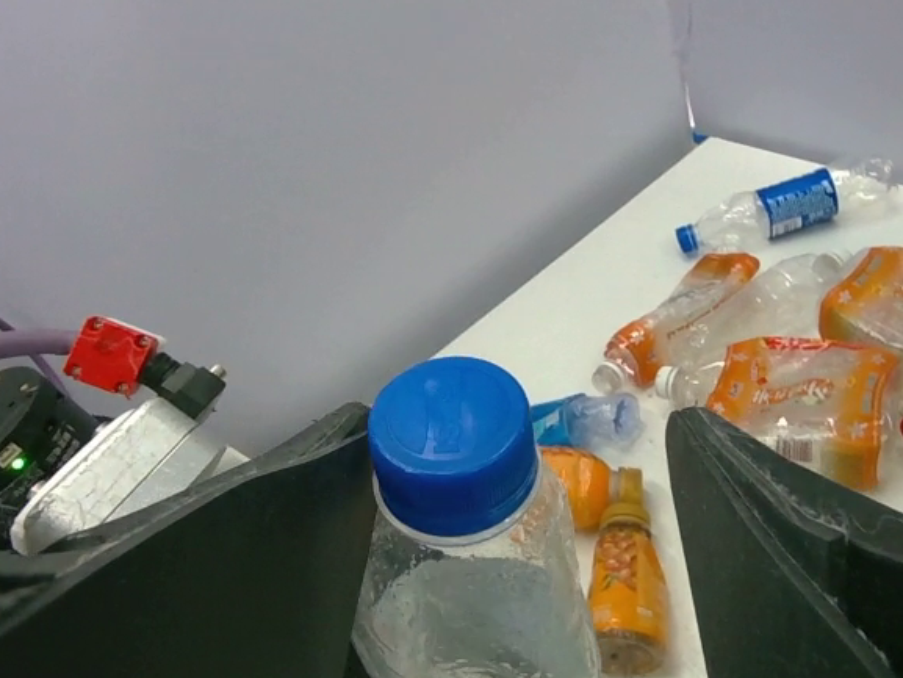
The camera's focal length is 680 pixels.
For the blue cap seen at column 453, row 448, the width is 27 millimeters.
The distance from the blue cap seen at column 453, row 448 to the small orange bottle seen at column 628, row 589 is 393 millimeters.
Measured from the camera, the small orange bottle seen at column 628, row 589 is 465 millimeters away.
